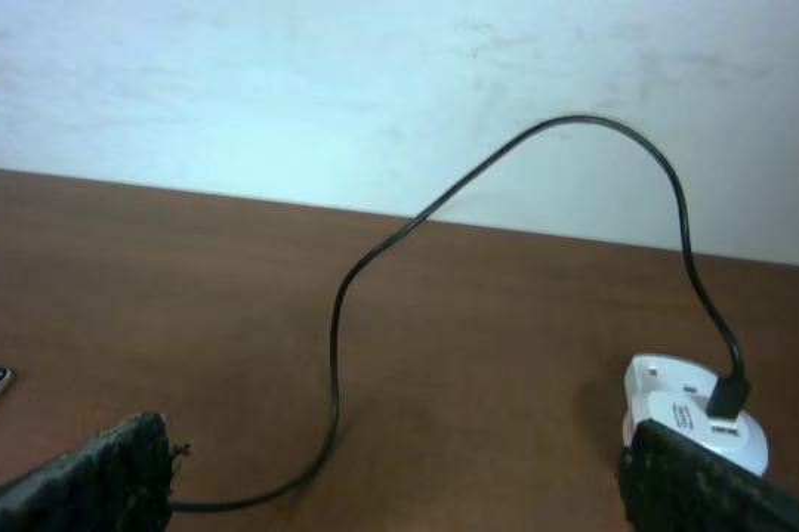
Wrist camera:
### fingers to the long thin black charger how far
about 24.9 centimeters

